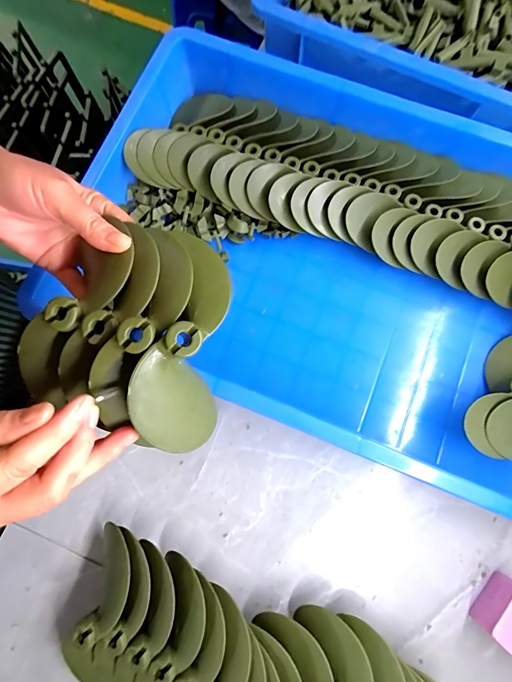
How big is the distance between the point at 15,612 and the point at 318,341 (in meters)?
0.418

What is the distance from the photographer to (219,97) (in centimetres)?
43.6

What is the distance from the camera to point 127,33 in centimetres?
147.0

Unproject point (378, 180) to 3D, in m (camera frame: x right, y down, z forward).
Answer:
(0.138, -0.180, 0.395)

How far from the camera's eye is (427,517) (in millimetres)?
369

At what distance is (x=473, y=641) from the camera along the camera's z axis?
0.350 meters

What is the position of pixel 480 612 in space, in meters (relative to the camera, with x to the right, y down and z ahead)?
(0.216, 0.261, 0.338)

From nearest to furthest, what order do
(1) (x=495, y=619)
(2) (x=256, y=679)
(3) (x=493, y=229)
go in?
(2) (x=256, y=679) → (1) (x=495, y=619) → (3) (x=493, y=229)

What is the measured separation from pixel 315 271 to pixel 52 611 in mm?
451

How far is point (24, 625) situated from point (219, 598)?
207 mm

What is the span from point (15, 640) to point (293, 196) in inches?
21.10

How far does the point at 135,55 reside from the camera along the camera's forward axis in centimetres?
147.9

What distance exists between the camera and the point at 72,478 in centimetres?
20.3

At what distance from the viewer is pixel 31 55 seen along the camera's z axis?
1.076 meters

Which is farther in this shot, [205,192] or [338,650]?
[205,192]

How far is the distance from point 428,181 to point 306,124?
15.9 centimetres

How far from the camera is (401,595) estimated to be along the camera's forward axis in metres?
0.357

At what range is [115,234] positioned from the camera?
9.65 inches

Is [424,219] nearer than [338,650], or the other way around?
[338,650]

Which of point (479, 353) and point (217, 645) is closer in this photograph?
point (217, 645)

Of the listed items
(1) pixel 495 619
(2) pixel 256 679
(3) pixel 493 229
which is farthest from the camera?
(3) pixel 493 229

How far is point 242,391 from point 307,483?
137mm

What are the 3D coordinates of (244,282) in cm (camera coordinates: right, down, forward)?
(-1.3, -6.9, 41.7)
